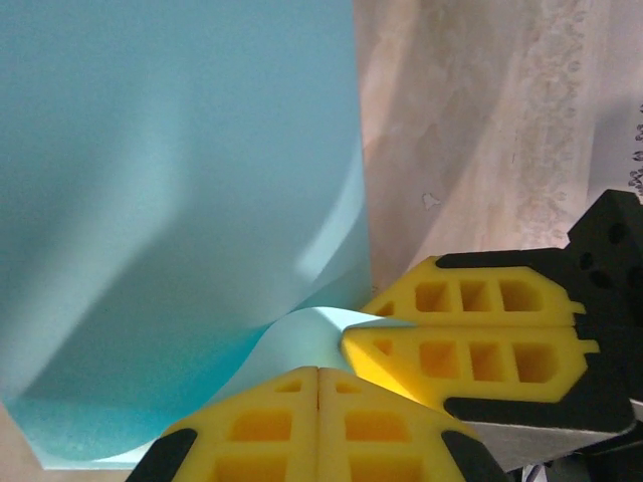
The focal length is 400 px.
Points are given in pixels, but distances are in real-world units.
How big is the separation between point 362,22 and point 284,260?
0.073 metres

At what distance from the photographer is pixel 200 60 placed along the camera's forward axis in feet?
0.257

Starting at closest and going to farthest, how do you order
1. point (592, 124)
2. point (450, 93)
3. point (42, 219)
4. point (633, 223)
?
point (42, 219), point (633, 223), point (450, 93), point (592, 124)

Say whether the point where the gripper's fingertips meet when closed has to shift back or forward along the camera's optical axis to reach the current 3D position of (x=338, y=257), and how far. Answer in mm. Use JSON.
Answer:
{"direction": "forward", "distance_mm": 28}

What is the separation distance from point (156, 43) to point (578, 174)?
1.555ft

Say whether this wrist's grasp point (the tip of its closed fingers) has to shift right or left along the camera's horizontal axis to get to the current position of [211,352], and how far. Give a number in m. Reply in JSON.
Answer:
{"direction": "left", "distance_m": 0.025}

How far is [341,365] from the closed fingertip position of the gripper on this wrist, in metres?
0.026

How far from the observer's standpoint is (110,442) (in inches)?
2.98

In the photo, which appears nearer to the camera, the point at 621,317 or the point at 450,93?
the point at 621,317

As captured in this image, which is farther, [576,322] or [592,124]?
[592,124]

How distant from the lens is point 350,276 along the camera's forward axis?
128mm

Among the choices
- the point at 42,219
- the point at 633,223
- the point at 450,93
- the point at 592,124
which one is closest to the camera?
the point at 42,219

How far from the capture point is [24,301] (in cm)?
6.2

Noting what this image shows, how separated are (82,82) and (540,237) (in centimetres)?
34.8

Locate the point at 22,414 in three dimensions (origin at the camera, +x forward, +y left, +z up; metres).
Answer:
(0.064, 0.048, -0.028)

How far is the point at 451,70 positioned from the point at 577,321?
11.0 cm

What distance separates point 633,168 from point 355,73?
1.891 ft

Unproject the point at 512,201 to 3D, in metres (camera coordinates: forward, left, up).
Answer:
(0.254, -0.128, 0.028)

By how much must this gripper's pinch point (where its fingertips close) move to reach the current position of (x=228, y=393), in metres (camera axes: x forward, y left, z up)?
(0.000, 0.021, -0.001)

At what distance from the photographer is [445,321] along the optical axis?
11.3 centimetres

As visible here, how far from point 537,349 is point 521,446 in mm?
25

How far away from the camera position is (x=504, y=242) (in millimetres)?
254

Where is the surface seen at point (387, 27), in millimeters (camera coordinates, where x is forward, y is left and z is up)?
(124, -23, 68)

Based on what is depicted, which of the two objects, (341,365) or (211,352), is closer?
(211,352)

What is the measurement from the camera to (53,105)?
0.061m

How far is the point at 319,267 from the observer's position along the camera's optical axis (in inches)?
4.55

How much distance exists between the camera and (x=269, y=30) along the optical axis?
9.0 cm
